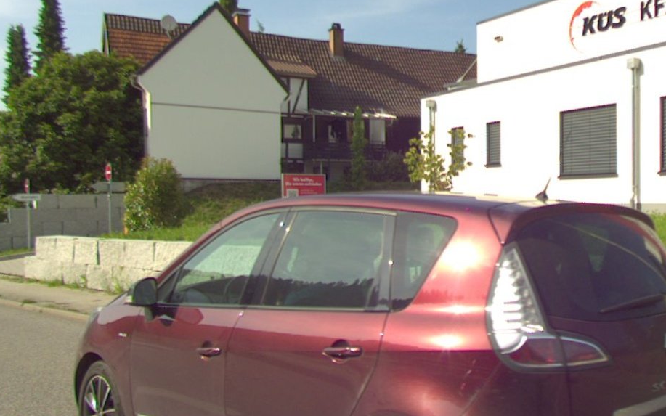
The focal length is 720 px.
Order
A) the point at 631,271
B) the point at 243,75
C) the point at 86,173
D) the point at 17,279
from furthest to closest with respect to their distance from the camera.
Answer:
1. the point at 243,75
2. the point at 86,173
3. the point at 17,279
4. the point at 631,271

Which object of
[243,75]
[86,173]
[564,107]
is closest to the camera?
[564,107]

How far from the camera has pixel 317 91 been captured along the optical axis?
40.4 m

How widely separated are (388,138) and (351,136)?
10.3 feet

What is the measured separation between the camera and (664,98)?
42.6 ft

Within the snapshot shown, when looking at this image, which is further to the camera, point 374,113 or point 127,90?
point 374,113

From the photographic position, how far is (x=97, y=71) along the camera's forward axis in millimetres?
33292

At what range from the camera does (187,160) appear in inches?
1281

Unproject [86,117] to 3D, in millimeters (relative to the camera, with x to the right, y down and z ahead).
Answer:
(-9810, -3605, 31850)

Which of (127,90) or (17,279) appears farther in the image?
(127,90)

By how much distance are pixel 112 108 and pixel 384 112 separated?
14.6 m

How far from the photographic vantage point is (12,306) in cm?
1497

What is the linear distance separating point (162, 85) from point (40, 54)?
76.7 ft

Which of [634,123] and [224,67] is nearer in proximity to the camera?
[634,123]

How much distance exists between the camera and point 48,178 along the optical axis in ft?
102

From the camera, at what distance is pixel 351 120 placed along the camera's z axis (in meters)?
37.8

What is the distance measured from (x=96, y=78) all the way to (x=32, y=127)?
3.14 metres

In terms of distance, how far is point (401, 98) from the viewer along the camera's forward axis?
41902mm

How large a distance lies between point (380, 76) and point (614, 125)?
96.2 ft

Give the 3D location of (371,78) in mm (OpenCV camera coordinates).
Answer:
(2351, -7315, 42395)

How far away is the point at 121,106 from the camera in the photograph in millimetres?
32408

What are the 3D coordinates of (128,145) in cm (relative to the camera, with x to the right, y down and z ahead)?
(-848, -259, 3292)

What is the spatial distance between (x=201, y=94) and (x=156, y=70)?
2.00 m
